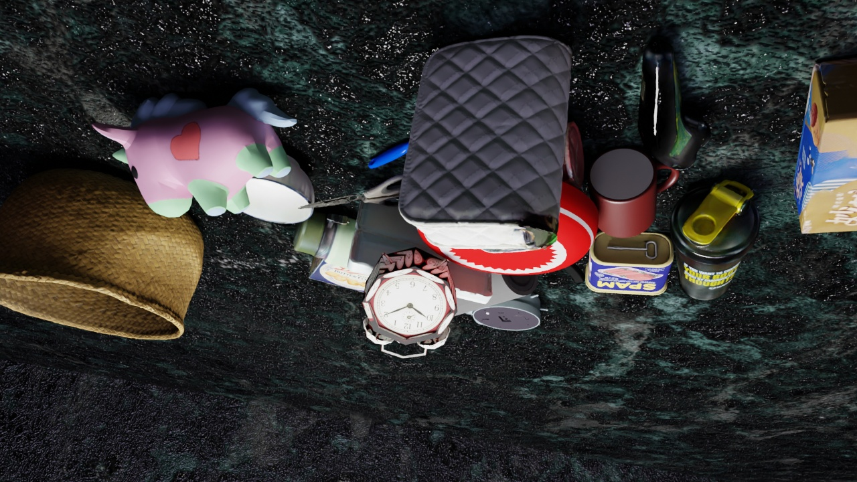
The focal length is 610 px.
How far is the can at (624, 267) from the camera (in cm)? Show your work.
Opposite edges: (587, 263), (672, 263)
Actual size across the line of sight ≈ 12.2 cm
Size in pixels = 672 - 587 = 85 px
Depth = focal length * actual size / size in pixels = 610 * 12.2 / 85 = 87.6 cm
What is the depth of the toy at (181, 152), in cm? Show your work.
Opposite edges: (102, 135), (296, 120)
Actual size across the line of sight ≈ 22.5 cm
Size in pixels = sqrt((296 - 102)^2 + (135 - 120)^2) = 195 px
Depth = focal length * actual size / size in pixels = 610 * 22.5 / 195 = 70.4 cm
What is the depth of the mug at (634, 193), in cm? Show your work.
Opposite edges: (589, 175), (679, 175)
Actual size across the line of sight ≈ 10.3 cm
Size in pixels = 679 - 589 = 90 px
Depth = focal length * actual size / size in pixels = 610 * 10.3 / 90 = 69.8 cm
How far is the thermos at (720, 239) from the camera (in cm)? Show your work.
Opposite edges: (716, 183), (716, 298)
Actual size across the line of sight ≈ 14.5 cm
Size in pixels = 298 - 183 = 115 px
Depth = focal length * actual size / size in pixels = 610 * 14.5 / 115 = 76.9 cm
